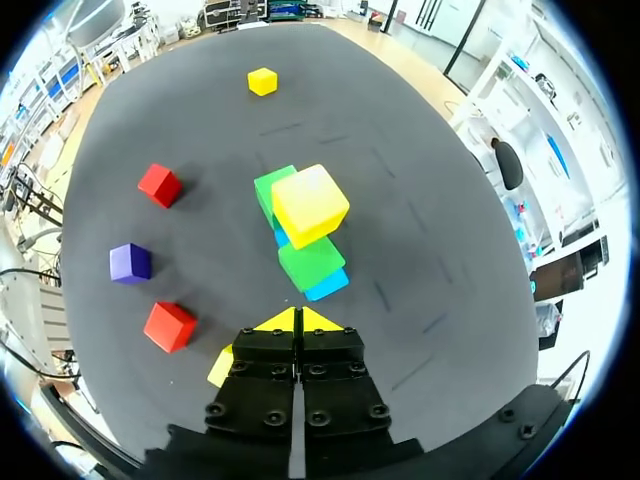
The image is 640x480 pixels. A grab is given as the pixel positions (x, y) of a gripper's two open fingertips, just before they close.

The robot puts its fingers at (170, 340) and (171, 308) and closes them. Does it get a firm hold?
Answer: No

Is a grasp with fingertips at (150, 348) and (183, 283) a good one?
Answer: Yes

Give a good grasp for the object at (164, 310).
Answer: [[146, 303], [207, 355]]

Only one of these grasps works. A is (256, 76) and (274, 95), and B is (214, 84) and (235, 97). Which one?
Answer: A

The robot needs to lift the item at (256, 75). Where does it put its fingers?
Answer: [[246, 80], [274, 94]]

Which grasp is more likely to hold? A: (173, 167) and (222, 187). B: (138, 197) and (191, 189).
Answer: B

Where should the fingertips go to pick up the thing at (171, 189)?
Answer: [[149, 210], [181, 171]]

